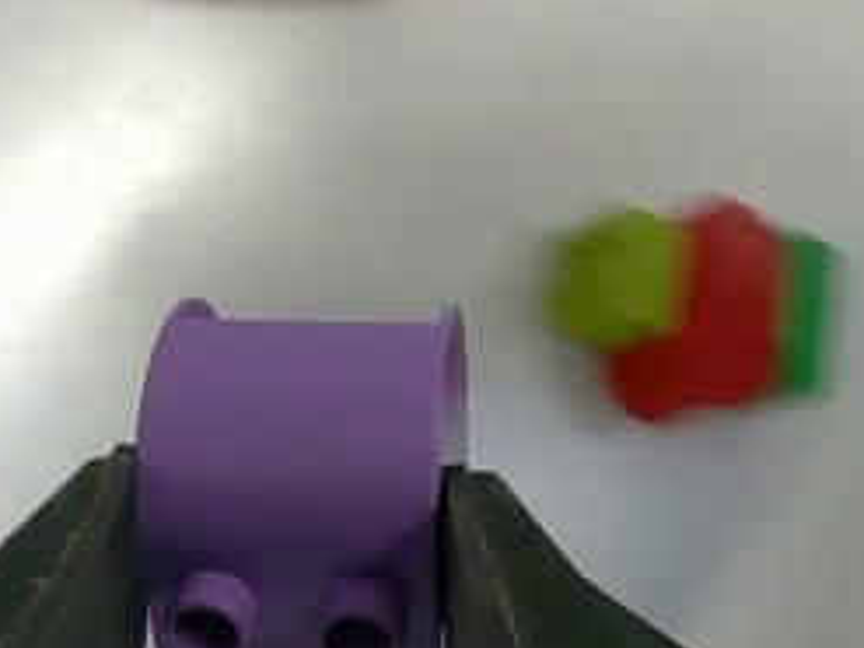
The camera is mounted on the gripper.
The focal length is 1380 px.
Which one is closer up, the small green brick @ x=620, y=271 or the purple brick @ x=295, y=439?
The purple brick
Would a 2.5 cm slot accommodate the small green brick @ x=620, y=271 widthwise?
No
